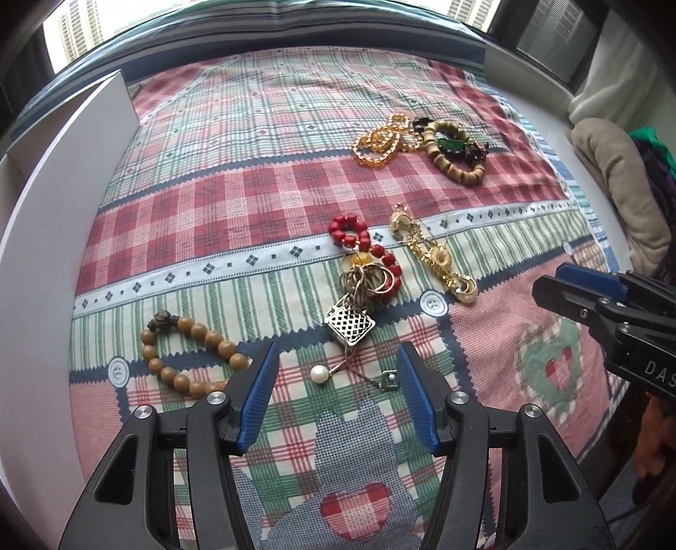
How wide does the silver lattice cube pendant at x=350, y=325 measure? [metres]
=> 0.027 metres
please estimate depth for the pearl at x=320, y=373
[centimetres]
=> 15.2 centimetres
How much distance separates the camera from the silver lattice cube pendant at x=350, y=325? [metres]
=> 0.162 metres
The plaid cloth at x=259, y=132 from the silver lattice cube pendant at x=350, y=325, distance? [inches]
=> 8.6 inches
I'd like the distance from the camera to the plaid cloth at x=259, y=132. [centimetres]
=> 23.6 centimetres
